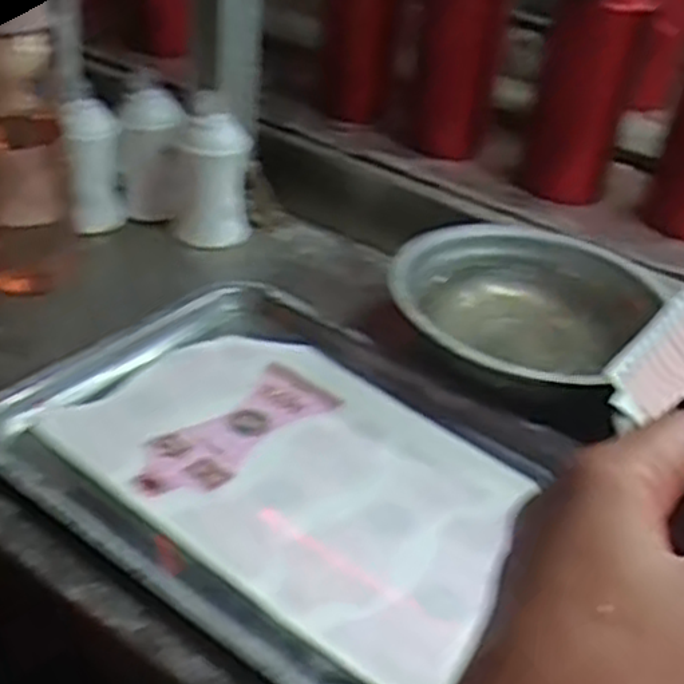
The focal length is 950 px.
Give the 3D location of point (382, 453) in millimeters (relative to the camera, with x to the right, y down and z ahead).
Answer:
(25, 70, 596)

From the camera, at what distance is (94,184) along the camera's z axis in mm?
795

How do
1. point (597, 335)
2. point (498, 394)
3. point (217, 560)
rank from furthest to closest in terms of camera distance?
point (597, 335)
point (498, 394)
point (217, 560)

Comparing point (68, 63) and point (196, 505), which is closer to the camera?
point (196, 505)

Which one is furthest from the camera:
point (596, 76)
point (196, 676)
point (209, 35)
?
point (596, 76)

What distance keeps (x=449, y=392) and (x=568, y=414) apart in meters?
0.081

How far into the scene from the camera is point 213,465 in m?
0.567

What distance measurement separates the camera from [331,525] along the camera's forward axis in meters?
0.540

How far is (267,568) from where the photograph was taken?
503 millimetres

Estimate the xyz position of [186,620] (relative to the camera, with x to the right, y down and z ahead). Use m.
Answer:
(-0.075, 0.135, 0.454)

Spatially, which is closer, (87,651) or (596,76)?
(87,651)

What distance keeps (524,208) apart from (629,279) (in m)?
0.167

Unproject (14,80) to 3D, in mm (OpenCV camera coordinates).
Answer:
(-227, -180, 656)

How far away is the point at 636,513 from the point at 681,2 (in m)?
0.988

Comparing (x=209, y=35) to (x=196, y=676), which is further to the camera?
(x=209, y=35)

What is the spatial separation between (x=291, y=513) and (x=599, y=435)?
18.9 cm

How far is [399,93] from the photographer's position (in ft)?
3.206

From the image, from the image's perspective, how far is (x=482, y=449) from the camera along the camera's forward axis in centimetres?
61.1

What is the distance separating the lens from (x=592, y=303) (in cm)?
73.0

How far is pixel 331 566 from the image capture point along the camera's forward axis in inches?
20.29

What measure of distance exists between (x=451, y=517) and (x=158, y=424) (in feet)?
0.632

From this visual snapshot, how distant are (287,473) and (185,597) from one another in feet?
0.404

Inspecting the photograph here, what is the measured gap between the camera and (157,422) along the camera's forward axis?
1.965 feet
